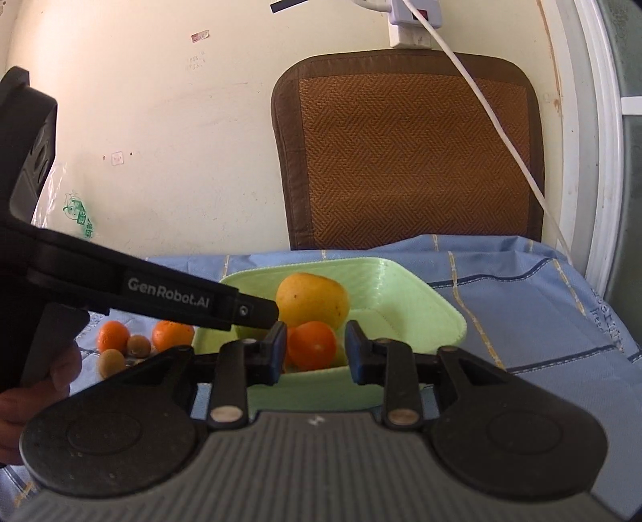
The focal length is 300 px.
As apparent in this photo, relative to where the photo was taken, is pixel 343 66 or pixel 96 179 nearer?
pixel 343 66

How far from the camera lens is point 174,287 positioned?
3.91 inches

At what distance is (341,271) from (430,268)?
117 mm

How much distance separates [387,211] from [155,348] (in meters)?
0.320

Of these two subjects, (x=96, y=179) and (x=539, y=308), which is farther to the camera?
(x=96, y=179)

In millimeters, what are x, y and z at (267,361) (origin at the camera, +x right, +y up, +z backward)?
(-17, -36, -99)

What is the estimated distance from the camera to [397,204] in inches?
15.02

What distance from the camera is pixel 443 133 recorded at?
0.341 metres

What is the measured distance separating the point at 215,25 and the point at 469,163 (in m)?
0.431

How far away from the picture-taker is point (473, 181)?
35.7 centimetres

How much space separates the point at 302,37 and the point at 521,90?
1.051 feet

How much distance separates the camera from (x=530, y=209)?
1.168ft

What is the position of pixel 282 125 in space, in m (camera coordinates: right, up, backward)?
(-0.043, 0.175, -0.364)

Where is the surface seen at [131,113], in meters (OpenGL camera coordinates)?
(-0.323, 0.256, -0.408)

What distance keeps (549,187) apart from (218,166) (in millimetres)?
514

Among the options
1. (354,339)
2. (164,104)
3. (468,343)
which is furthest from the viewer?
(164,104)

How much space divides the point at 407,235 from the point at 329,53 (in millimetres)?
279

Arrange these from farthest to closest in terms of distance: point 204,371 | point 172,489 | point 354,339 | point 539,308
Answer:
point 539,308 > point 354,339 > point 204,371 > point 172,489

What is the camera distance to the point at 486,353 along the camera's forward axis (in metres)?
0.209

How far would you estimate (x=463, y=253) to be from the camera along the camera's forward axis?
1.121 feet

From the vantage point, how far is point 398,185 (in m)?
0.375

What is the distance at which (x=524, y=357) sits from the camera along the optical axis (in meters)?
0.194

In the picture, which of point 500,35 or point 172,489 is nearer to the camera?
point 172,489
